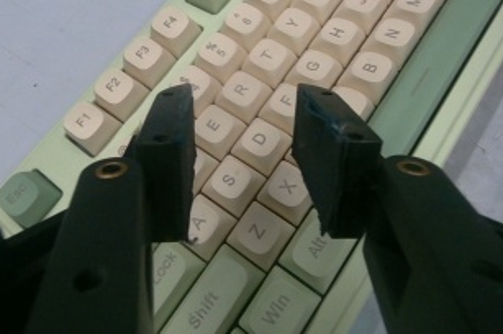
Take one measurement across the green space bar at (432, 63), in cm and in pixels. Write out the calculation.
Real span ≈ 1.7 cm
Opposite edges: (414, 52), (454, 77)
Span in pixels = √((454 - 414)² + (77 - 52)²) = 47 px
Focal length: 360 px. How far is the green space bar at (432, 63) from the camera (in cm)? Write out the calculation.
Distance = focal length × real span / span in pixels = 360 × 1.7 / 47 = 13.0 cm
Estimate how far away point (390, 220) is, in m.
0.072
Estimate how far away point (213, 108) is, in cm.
14.2
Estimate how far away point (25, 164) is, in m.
0.152
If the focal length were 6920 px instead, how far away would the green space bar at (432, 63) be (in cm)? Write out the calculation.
Distance = focal length × real span / span in pixels = 6920 × 1.7 / 47 = 250.3 cm
